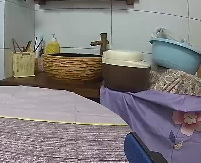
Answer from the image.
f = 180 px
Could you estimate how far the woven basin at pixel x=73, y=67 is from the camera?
roughly 87.4 cm
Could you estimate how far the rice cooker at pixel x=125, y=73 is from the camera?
roughly 79.3 cm
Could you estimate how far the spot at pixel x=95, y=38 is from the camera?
roughly 126.1 cm
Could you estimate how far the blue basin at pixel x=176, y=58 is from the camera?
roughly 85.9 cm
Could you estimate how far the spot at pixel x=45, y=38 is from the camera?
roughly 128.7 cm
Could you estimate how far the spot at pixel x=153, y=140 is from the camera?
roughly 74.8 cm
